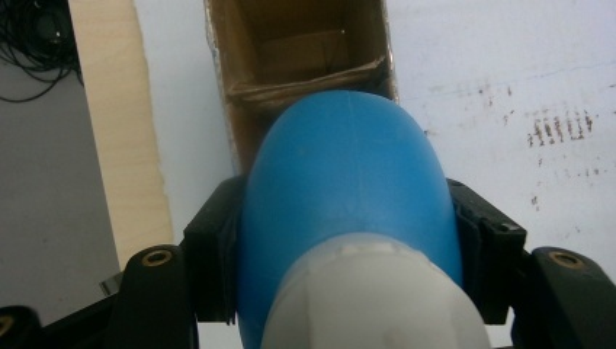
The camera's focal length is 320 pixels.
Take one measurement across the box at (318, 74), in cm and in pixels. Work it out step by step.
Physical size ≈ 10.5 cm
Opposite edges: (220, 87), (392, 65)
Size in the image = √((392 − 220)² + (87 − 65)²) = 173 px
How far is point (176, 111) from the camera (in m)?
0.367
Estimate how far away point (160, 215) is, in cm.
38.3
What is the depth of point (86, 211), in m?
1.068
